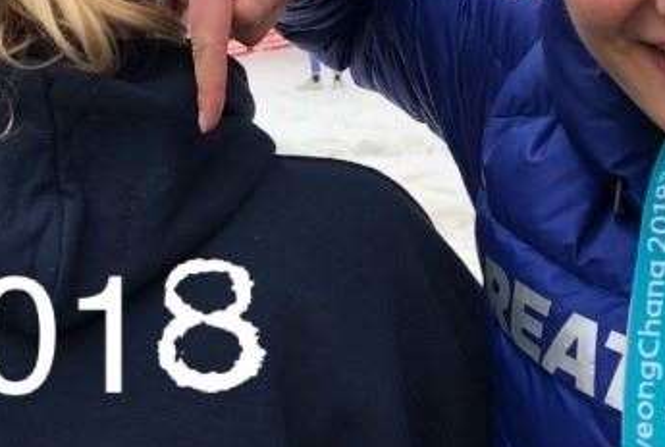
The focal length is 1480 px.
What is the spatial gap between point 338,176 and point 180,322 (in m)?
0.19

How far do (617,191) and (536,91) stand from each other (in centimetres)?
17

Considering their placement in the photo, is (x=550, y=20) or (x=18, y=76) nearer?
(x=18, y=76)

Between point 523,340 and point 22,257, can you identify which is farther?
point 523,340

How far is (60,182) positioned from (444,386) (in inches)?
15.2

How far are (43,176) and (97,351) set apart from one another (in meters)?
0.15

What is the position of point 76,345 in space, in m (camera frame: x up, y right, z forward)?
(-0.10, -0.20, 1.19)

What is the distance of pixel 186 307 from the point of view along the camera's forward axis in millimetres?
1201

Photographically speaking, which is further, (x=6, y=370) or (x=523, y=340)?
(x=523, y=340)

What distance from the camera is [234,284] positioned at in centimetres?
121

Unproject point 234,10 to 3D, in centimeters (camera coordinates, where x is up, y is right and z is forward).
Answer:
(19, -9, 136)

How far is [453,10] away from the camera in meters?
1.78

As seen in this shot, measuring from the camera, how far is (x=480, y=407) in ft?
4.57

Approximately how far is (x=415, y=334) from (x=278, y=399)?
153 mm

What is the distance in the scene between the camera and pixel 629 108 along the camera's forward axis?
1.37 metres

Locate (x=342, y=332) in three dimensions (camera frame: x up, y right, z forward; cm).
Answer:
(-9, 1, 123)

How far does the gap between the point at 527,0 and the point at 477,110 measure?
153 millimetres

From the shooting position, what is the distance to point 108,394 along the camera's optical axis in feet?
3.91

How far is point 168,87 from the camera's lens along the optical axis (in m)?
1.24

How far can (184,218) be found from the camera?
3.96 feet

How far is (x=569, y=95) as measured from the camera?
140cm
